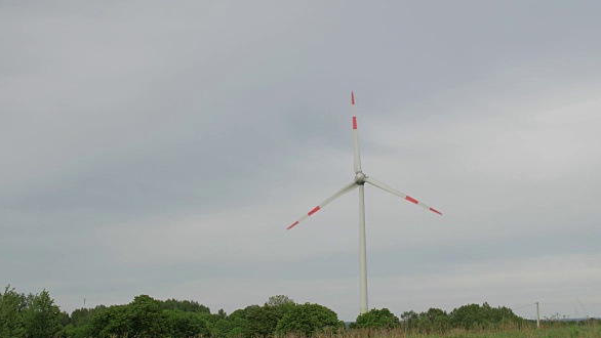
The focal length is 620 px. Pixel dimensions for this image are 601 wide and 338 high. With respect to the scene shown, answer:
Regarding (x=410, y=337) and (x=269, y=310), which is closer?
(x=410, y=337)

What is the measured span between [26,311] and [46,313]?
8.58 feet

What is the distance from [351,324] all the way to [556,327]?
1057 inches

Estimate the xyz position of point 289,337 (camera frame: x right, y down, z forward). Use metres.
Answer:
(-0.40, 6.30, 23.12)

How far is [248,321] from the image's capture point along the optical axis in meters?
74.2

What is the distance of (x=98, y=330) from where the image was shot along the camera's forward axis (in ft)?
222

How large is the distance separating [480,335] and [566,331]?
13.4 feet

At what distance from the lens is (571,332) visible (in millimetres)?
24172

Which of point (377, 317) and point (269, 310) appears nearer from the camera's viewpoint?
point (377, 317)

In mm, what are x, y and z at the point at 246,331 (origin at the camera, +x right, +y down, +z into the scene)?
(-6323, 19065, 72509)

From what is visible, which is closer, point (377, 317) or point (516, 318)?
point (516, 318)

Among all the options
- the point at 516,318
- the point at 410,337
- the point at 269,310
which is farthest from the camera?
the point at 269,310

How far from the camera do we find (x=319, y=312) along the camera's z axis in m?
60.5

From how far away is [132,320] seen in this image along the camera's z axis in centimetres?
6826

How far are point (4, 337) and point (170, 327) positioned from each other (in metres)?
33.8

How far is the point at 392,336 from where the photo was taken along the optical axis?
22.5 metres

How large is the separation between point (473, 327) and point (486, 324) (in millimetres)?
2016

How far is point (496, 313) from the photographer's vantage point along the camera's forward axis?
249ft

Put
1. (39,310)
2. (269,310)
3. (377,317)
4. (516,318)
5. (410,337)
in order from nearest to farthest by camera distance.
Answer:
(410,337) < (516,318) < (377,317) < (39,310) < (269,310)

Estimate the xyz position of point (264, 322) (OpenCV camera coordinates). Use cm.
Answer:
(-428, 1798, 7254)

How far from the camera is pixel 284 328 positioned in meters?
58.9

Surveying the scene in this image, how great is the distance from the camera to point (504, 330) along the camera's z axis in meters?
26.7

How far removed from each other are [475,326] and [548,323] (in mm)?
6465
